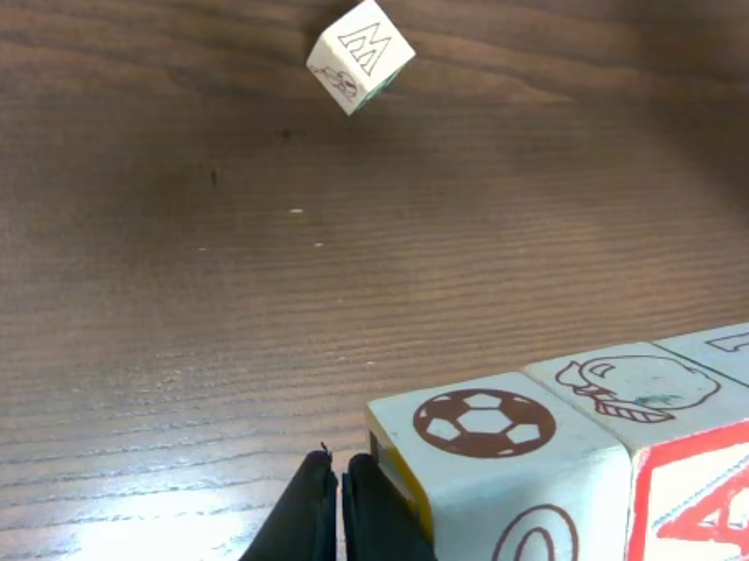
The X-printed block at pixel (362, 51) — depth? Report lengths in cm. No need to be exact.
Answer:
about 22 centimeters
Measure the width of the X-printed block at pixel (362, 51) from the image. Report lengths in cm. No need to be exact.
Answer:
about 4 centimeters
